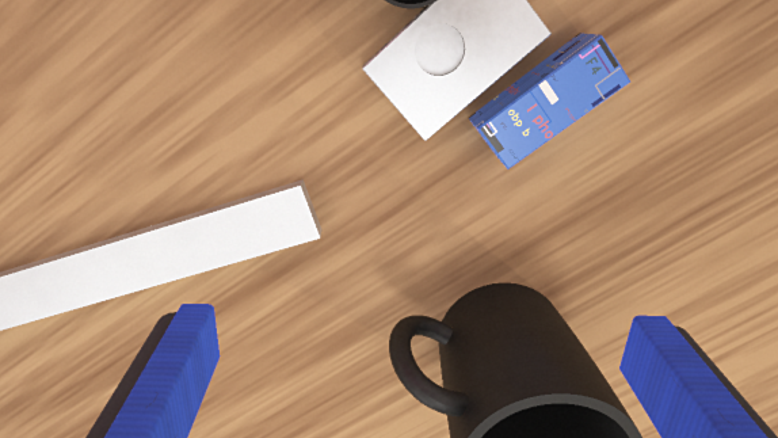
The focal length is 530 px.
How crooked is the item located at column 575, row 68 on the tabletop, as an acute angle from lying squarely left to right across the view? approximately 38°
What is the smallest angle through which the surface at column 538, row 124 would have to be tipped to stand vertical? approximately 90°
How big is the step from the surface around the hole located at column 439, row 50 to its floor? approximately 0.4cm
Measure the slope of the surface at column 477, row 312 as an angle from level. approximately 87°
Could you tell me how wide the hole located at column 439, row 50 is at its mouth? approximately 2.1cm
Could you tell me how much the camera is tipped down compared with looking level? approximately 69°
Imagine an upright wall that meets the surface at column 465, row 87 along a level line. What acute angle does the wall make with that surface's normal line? approximately 0°
